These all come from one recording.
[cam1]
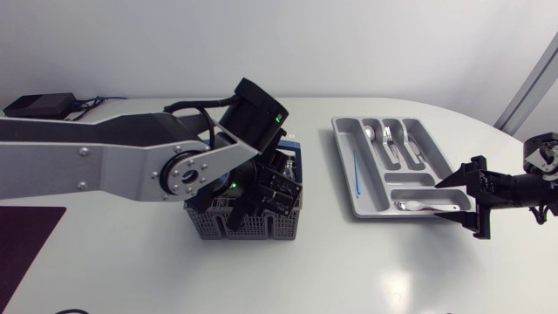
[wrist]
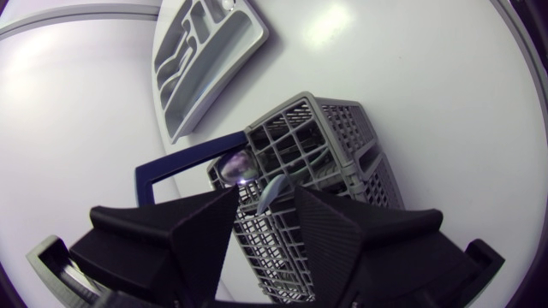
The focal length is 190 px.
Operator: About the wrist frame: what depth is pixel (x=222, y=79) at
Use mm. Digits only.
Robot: 290
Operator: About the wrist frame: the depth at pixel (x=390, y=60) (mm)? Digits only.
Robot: 164
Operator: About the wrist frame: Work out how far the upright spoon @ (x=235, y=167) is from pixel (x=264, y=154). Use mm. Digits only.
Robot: 23
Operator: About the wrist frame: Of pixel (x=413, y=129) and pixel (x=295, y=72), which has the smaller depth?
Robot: pixel (x=413, y=129)
